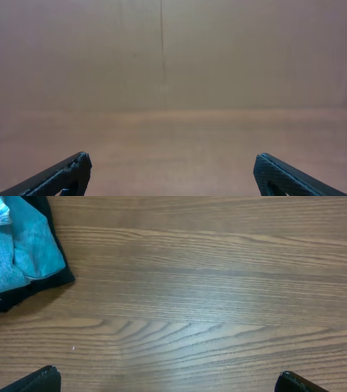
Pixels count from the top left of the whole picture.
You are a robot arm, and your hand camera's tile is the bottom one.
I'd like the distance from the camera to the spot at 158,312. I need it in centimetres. Looks like 35.7 cm.
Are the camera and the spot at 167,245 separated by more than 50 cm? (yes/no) no
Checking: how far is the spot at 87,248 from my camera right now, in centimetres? The depth is 38.3 cm.
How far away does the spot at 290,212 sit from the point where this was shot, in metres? The camera is 0.430 m from the spot at 290,212.
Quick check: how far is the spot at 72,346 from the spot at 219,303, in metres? Looks like 0.234 m.
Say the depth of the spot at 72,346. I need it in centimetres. Approximately 33.4 cm.
